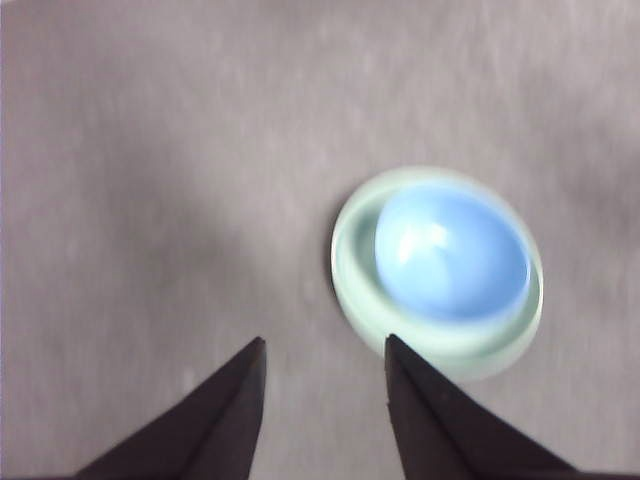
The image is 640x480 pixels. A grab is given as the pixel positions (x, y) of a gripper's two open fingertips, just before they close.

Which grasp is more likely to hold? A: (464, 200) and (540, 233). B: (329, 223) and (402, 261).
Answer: B

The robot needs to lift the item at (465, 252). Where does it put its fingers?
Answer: [[441, 263], [523, 303]]

